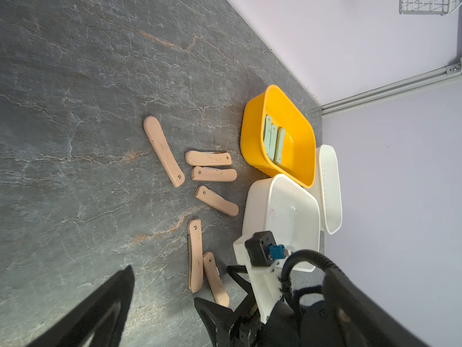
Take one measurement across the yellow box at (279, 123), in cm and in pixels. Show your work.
Actual size ≈ 16.9 cm
Endpoints: (276, 174), (282, 91)
Size in pixels = √((282 − 276)² + (174 − 91)²) = 83 px
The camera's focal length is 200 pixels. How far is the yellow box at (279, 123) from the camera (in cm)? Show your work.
Distance from the camera = focal length × actual size / size in pixels = 200 × 16.9 / 83 = 40.7 cm
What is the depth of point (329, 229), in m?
0.584
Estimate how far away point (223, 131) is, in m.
0.377
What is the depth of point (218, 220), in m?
0.349
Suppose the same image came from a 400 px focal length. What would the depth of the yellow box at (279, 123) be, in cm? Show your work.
Distance from the camera = focal length × actual size / size in pixels = 400 × 16.9 / 83 = 81.4 cm
